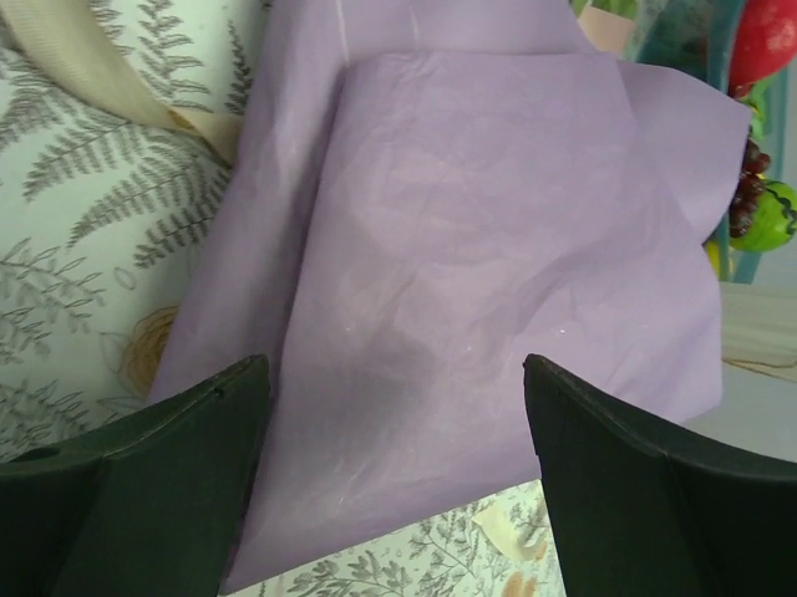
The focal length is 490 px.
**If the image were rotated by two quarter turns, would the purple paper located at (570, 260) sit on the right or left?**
left

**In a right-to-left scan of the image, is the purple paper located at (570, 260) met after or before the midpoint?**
before

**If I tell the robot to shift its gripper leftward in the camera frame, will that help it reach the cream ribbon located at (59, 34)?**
yes

